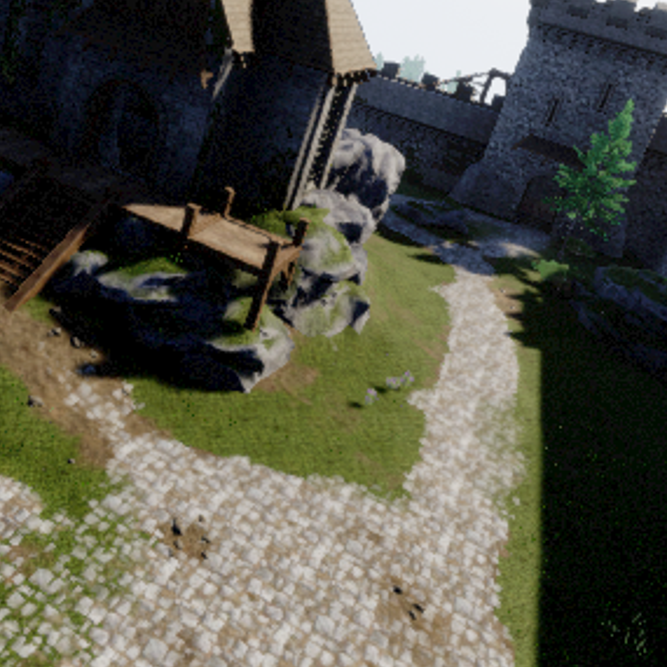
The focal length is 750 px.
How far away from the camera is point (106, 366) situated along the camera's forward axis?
22.3 metres

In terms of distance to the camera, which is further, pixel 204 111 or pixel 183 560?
pixel 204 111

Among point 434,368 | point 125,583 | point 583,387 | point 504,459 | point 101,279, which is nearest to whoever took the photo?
point 125,583

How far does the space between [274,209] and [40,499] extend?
1457cm

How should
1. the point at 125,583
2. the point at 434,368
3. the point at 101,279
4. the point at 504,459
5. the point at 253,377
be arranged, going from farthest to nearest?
the point at 434,368 → the point at 504,459 → the point at 253,377 → the point at 101,279 → the point at 125,583

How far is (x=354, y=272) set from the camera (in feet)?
95.4

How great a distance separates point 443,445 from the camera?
86.6 ft

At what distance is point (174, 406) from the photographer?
74.6 feet

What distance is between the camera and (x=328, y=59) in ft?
85.1

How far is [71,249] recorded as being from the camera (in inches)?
902

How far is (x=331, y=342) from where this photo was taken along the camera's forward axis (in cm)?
2881

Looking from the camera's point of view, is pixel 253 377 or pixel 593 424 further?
pixel 593 424

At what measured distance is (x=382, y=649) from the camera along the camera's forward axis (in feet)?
59.5

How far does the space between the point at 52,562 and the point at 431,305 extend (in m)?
23.6

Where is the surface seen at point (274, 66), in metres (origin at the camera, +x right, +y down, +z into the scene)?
(-2.15, -9.99, 26.79)

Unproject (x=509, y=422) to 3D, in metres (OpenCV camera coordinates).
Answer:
(6.07, 2.88, 29.45)

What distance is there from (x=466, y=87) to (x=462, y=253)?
2331cm

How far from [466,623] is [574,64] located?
44.8 meters

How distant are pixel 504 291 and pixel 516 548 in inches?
857

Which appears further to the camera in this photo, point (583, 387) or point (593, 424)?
point (583, 387)

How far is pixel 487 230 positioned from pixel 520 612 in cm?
3536

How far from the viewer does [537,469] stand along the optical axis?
2720 centimetres

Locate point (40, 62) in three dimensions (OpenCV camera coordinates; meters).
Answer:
(-12.37, -11.41, 28.89)
